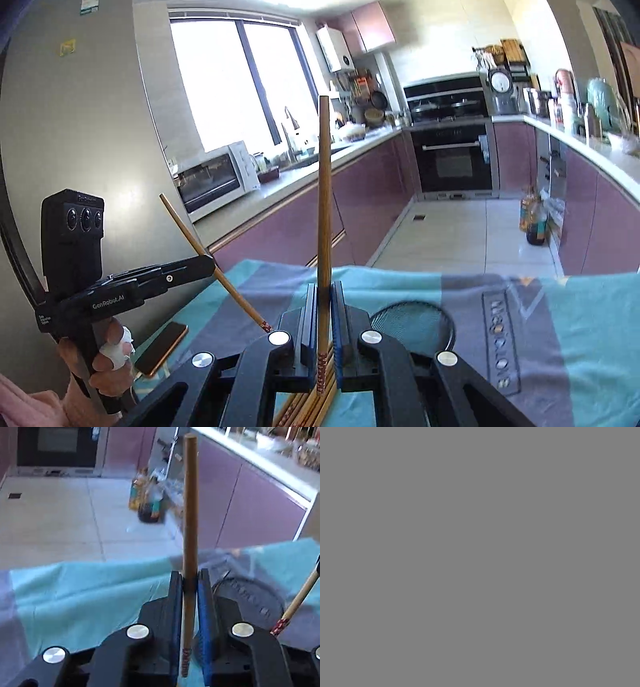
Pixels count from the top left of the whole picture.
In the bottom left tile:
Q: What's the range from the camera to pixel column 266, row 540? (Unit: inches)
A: 39.5
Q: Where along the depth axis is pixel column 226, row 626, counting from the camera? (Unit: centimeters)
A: 9.3
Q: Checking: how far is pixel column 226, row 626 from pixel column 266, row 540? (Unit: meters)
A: 0.994
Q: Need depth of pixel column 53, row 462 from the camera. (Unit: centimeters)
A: 223.2
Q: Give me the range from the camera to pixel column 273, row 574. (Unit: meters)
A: 0.490
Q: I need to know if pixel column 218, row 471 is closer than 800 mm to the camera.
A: No.
